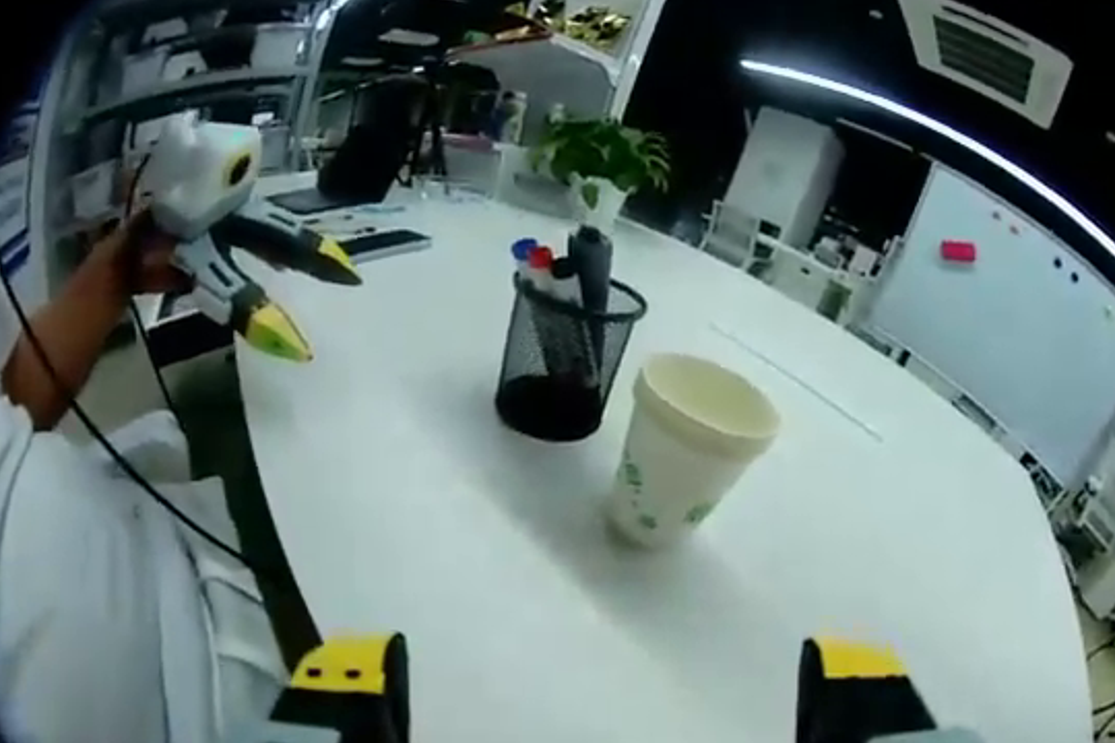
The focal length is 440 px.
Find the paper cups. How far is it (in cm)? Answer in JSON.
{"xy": [682, 455], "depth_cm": 19.3}
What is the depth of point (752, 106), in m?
4.329
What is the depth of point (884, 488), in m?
0.385
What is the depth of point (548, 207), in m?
1.118
